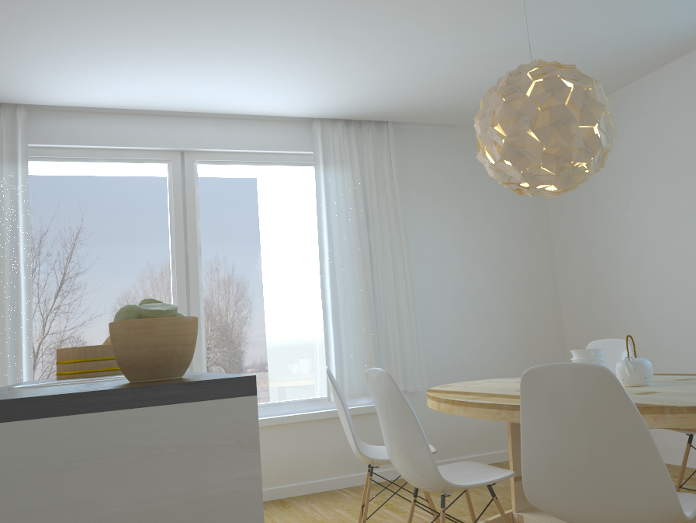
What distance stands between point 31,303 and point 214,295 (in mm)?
1168

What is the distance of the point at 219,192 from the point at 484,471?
3.04 meters

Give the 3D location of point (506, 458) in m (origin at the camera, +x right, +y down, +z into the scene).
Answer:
(1.24, 1.53, 5.41)

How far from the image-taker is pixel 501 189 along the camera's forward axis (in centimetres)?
576

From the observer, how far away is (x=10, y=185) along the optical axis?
4447 millimetres

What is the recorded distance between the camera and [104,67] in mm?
4009

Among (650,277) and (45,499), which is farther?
(650,277)

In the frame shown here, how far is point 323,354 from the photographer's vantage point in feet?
16.8

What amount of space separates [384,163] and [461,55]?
4.40 feet

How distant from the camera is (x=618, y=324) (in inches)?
203

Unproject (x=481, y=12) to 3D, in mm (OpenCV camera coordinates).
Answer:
(723, -1345, 3649)

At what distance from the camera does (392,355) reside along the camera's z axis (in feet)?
16.8

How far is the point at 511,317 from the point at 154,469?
463cm

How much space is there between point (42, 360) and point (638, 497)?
383 centimetres

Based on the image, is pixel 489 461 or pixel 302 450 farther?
pixel 489 461

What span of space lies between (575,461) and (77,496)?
1.25 metres

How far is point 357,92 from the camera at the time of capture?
4.69 meters

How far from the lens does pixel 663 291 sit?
473 centimetres

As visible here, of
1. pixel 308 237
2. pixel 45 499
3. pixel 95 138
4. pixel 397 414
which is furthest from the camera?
pixel 308 237

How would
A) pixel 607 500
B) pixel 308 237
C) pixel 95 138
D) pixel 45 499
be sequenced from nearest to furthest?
pixel 45 499 → pixel 607 500 → pixel 95 138 → pixel 308 237

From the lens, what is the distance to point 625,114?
499 cm

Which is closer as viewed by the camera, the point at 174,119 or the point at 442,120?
the point at 174,119

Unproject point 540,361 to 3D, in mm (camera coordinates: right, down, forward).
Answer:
(1586, 823, 5654)
